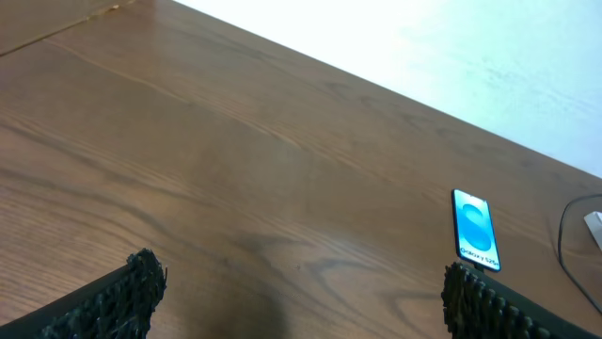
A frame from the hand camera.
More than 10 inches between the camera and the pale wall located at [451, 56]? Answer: Yes.
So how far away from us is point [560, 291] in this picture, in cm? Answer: About 51.3 centimetres.
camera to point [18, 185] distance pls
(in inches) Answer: About 14.4 inches.
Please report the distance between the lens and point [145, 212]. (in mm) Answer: About 391 millimetres.
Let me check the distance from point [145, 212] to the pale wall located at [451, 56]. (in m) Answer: About 0.704 metres.
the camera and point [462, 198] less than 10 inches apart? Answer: No.
